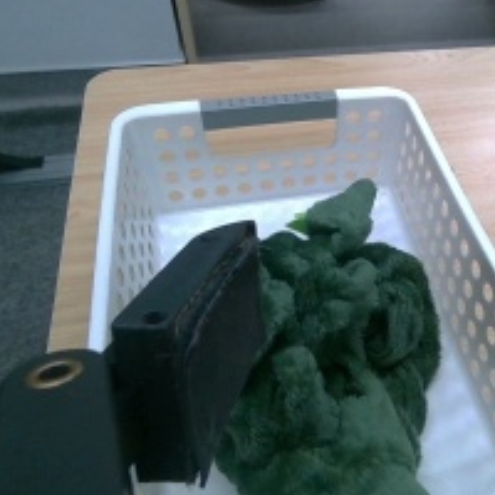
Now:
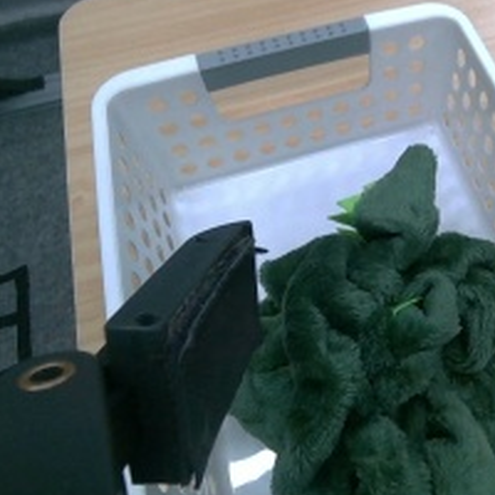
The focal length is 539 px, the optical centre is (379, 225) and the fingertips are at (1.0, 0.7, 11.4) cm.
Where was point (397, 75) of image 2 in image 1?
[357, 140]
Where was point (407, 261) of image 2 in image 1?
[341, 248]
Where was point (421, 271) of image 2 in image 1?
[352, 258]
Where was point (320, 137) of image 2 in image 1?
[289, 184]
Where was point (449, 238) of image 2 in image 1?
[378, 246]
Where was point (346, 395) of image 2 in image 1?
[278, 323]
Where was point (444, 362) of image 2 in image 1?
[365, 346]
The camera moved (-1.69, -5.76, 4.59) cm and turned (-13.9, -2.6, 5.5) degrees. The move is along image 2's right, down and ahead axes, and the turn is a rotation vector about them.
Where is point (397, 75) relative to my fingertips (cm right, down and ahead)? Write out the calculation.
Match in image 1: (357, 140)
Lens distortion: small
Without the rotation = (357, 140) rotated by (13.9, 2.6, -5.5) degrees = (366, 0)
Parallax in y = 0 - 75 = -75 px
Pixels from centre = 0 - 225 = -225 px
Depth = (focal length × move down - pixels from centre × move ahead) / parallax = (539 × (-5.76) - (-225) × 4.59) / (-75) = (-3104.64 - (-1032.75)) / (-75) = -2071.89 / (-75) = 27.6 cm
Right of the camera = (x - centre x) × depth / focal length = (397 - 379) × 27.6 / 539 = 0.9 cm
Down from the camera = (y - centre y) × depth / focal length = (75 - 225) × 27.6 / 539 = -7.7 cm
Offset = (right, down, depth) - fingertips = (0.9, -7.7, 27.6) - (1.0, 0.7, 11.4) = (-0.1, -8.4, 16.2) cm
Between the fingers? no
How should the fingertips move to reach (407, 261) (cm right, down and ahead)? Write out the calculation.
Match in image 1: (341, 248)
Lens distortion: small
Without the rotation = (341, 248) rotated by (13.9, 2.6, -5.5) degrees = (361, 118)
Parallax in y = 118 - 261 = -143 px
Pixels from centre = 118 - 225 = -107 px
Depth = (focal length × move down - pixels from centre × move ahead) / parallax = (539 × (-5.76) - (-107) × 4.59) / (-143) = (-3104.64 - (-491.13)) / (-143) = -2613.51 / (-143) = 18.3 cm
Right of the camera = (x - centre x) × depth / focal length = (407 - 379) × 18.3 / 539 = 1.0 cm
Down from the camera = (y - centre y) × depth / focal length = (261 - 225) × 18.3 / 539 = 1.2 cm
Offset = (right, down, depth) - fingertips = (1.0, 1.2, 18.3) - (1.0, 0.7, 11.4) = (0.0, 0.5, 6.9) cm
Between the fingers? no
